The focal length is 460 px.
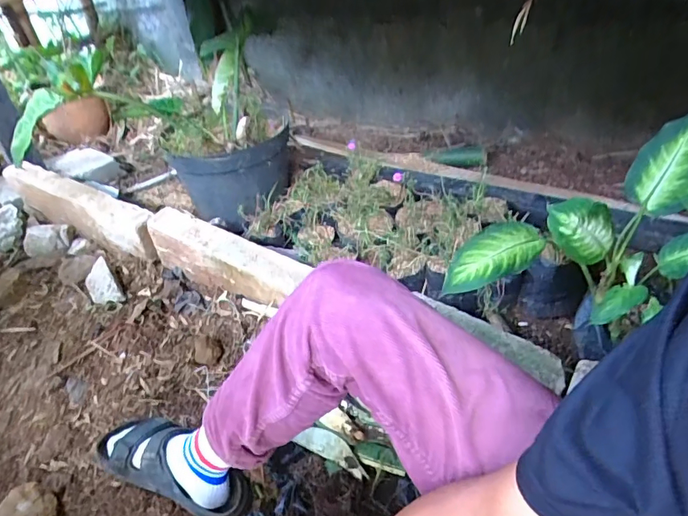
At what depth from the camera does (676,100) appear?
1226 mm

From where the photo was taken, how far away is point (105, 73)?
7.418ft

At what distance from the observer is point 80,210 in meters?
1.198

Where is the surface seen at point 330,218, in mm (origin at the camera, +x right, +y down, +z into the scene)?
(-36, -105, 1227)

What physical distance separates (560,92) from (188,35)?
143.2 centimetres

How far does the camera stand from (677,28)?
3.513 ft

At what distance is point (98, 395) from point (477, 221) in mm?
886

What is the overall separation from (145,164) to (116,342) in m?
0.986

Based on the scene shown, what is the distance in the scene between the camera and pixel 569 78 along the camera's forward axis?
1265 millimetres

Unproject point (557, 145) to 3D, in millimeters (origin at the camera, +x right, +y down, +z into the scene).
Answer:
(611, -323, 1351)

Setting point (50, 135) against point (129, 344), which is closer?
point (129, 344)

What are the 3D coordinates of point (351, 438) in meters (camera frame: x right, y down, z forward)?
(0.011, 0.288, 0.721)

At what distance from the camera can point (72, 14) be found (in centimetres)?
209.9

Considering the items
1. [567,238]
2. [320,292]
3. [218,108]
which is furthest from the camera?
[218,108]

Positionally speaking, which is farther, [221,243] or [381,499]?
[221,243]

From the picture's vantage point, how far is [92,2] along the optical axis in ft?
6.719

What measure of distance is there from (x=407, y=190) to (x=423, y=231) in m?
0.116

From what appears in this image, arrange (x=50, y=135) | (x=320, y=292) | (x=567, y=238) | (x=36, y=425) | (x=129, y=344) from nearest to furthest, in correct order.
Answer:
(x=320, y=292), (x=567, y=238), (x=36, y=425), (x=129, y=344), (x=50, y=135)

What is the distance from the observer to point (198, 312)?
1.068 m

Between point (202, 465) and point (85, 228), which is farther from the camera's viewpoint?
point (85, 228)

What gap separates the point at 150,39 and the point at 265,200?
1407 mm

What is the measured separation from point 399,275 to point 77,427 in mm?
713

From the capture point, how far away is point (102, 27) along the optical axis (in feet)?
7.142
